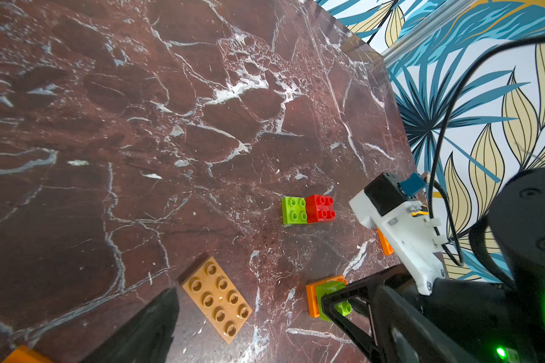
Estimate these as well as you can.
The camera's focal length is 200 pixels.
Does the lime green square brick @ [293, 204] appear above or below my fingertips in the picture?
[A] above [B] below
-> [A]
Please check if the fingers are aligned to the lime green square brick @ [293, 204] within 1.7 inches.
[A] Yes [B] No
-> [B]
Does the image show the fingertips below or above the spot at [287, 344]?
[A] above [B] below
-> [A]
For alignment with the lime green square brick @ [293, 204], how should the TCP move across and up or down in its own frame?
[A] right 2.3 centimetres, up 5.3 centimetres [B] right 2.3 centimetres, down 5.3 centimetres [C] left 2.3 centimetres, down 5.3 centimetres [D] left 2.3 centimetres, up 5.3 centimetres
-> [B]
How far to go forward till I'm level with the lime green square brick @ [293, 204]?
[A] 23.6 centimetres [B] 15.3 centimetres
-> [B]
